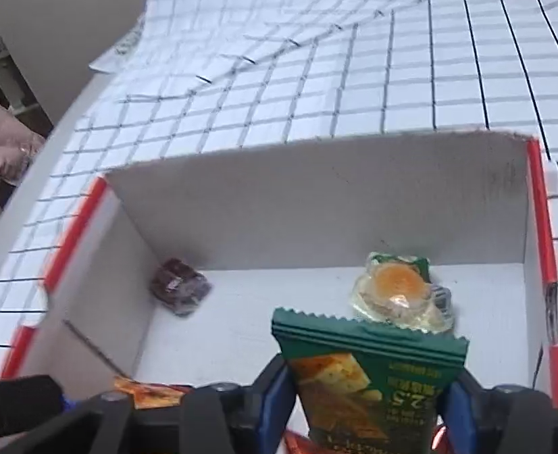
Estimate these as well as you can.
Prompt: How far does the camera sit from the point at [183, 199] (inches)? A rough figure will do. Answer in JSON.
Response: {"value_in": 13}

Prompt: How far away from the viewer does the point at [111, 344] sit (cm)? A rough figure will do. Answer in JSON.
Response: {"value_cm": 33}

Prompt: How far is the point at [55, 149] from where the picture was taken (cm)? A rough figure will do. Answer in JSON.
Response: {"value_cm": 64}

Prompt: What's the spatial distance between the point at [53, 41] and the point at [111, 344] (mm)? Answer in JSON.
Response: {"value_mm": 1035}

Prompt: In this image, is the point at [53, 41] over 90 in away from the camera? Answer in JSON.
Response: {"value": false}

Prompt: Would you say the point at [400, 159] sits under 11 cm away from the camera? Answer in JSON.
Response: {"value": false}

